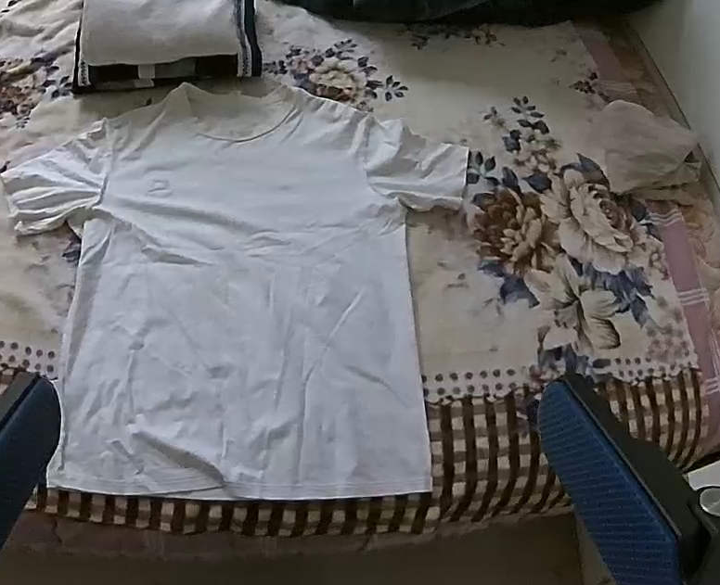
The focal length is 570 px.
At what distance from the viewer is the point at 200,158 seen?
65.6cm

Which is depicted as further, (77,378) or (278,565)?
(278,565)

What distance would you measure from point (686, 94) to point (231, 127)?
766 millimetres

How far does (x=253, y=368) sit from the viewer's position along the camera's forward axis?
1.793 feet

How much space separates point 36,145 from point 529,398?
2.201ft

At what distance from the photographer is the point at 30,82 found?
0.696m

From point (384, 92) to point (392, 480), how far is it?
1.652 ft

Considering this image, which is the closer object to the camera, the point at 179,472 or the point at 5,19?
the point at 179,472

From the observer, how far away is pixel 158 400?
0.518 metres

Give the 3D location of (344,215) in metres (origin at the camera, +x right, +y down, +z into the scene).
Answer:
(-0.017, -0.086, 0.639)

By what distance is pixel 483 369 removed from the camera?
58.1 centimetres

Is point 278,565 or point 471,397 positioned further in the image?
point 278,565

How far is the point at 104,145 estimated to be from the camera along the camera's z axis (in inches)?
25.62

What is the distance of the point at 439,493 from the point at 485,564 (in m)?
0.456

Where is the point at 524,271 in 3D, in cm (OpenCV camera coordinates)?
(19.0, -2.0, 64.3)

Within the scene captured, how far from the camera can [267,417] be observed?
52.7 centimetres

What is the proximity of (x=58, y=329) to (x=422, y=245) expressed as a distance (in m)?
0.406

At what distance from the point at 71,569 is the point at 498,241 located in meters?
0.812

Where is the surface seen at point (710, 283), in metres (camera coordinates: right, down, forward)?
(0.493, 0.007, 0.697)

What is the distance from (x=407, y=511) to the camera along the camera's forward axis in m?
0.523

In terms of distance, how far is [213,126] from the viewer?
68.5cm
